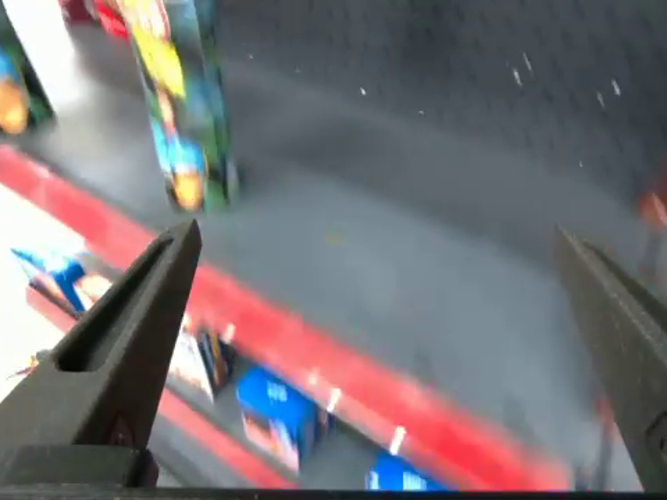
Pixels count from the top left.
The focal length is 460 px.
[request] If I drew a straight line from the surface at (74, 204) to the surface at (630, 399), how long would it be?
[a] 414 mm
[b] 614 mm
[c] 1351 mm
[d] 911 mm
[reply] a
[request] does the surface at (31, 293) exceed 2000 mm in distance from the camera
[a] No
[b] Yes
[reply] a
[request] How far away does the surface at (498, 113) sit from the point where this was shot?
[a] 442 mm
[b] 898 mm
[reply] a
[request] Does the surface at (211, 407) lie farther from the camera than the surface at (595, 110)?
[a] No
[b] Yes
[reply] b
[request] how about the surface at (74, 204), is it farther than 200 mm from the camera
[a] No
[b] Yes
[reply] b
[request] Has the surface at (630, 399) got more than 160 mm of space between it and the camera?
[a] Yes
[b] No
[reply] b
